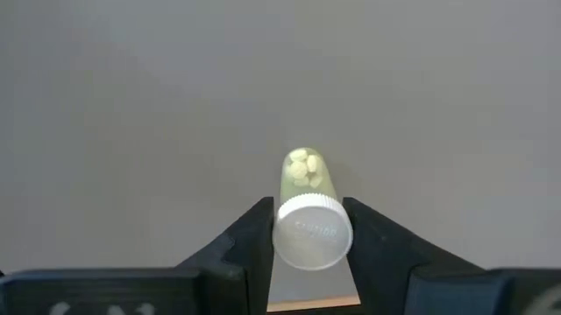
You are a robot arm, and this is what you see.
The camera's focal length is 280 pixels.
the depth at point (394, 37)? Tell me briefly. It's roughly 5.0 inches from the lens.
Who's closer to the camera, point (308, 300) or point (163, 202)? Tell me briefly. Point (163, 202) is the nearer one.
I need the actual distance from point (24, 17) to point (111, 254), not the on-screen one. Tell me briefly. They're about 5.4 inches apart.
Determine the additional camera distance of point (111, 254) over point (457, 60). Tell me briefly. 2.1 inches, approximately.
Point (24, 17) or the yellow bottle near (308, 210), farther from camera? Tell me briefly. Point (24, 17), by depth.
